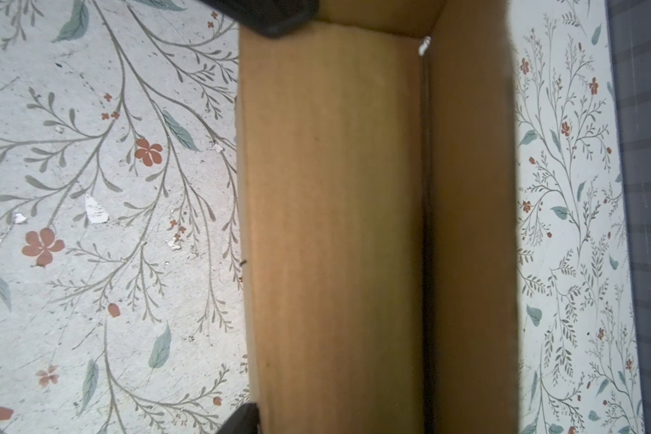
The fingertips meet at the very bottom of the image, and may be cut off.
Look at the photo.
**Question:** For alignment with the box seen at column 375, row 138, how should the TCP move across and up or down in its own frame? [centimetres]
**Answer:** right by 0.3cm; up by 7.5cm

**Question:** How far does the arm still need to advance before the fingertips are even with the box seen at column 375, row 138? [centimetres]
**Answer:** 2.2cm

